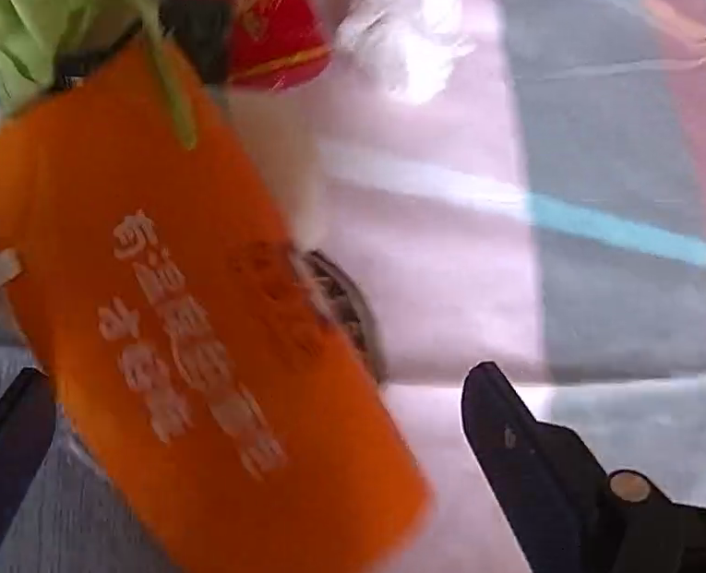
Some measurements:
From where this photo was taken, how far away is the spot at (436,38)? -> ~22.5 centimetres
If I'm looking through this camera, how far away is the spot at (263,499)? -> ~11.7 centimetres
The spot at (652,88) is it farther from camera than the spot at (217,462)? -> yes
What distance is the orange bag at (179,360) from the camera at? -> ~11.4 centimetres
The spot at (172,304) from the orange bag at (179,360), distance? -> ~1.2 centimetres
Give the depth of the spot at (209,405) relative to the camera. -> ~11.5 centimetres
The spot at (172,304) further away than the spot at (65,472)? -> no
